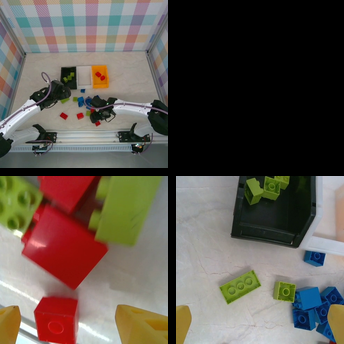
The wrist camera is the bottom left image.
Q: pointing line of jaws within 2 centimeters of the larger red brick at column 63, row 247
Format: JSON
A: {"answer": false}
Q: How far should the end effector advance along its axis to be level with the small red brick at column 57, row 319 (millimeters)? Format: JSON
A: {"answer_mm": 6}
